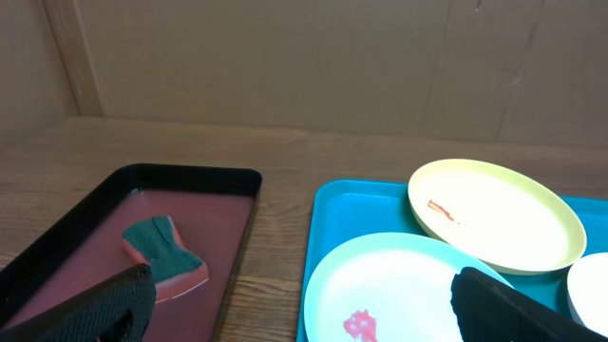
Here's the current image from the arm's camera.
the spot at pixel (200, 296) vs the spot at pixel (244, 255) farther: The spot at pixel (244, 255).
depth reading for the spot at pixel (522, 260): 12.4 in.
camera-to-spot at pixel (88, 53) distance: 23.4 in.
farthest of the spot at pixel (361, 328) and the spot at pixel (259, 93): The spot at pixel (259, 93).
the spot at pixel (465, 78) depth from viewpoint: 21.6 in.
